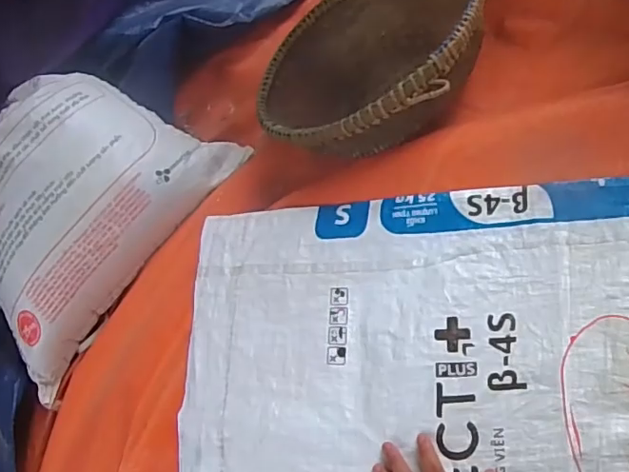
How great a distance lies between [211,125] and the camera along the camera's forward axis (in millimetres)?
941

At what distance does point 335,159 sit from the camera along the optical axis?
0.727m

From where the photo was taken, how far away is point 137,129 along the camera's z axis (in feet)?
2.659

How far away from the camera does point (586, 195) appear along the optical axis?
553 millimetres

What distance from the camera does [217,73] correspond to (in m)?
0.957

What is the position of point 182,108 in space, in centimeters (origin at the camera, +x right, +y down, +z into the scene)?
(-23.7, -21.3, 96.9)

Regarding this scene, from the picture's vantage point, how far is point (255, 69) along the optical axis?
94.8cm

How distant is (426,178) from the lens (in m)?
0.647

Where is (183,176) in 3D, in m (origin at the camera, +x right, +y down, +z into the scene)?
(-0.190, -0.084, 0.812)

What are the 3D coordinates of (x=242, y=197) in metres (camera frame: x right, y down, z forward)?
(-0.099, -0.051, 0.786)

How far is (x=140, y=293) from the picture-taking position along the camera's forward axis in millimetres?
803

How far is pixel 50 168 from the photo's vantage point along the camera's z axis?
2.426ft
